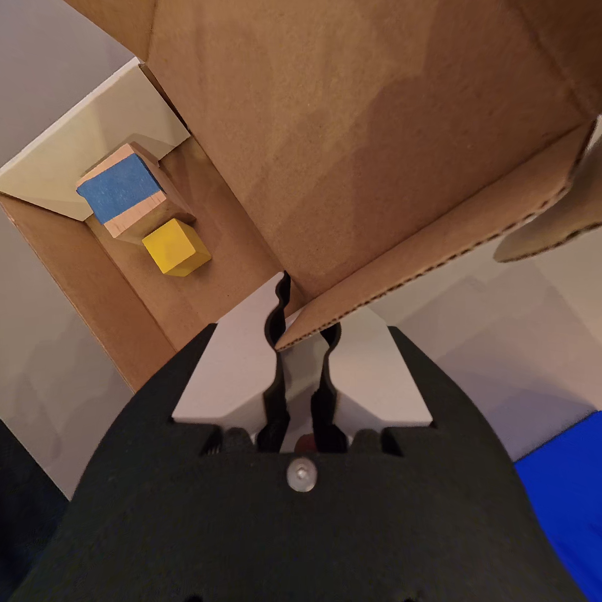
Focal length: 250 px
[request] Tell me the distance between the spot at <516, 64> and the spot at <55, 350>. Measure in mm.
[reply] About 289 mm
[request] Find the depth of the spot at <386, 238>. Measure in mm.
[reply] About 91 mm
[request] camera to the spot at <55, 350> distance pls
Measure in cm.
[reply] About 19.4 cm
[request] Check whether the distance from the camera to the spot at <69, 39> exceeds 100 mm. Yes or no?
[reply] Yes
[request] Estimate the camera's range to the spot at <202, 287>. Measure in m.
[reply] About 0.183 m
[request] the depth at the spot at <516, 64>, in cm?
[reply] About 5.8 cm
